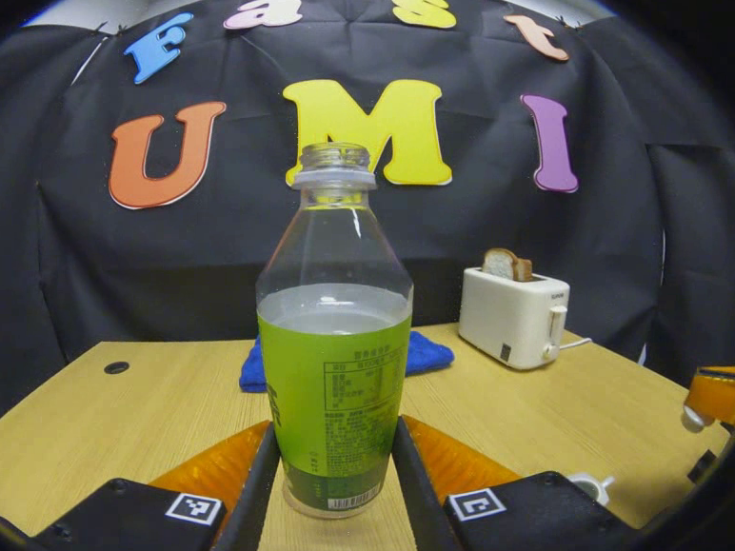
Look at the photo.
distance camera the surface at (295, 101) 49.6 centimetres
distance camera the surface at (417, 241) 57.9 centimetres
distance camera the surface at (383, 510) 17.2 centimetres
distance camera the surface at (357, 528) 15.1 centimetres
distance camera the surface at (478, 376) 40.9 centimetres
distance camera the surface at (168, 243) 49.8 centimetres
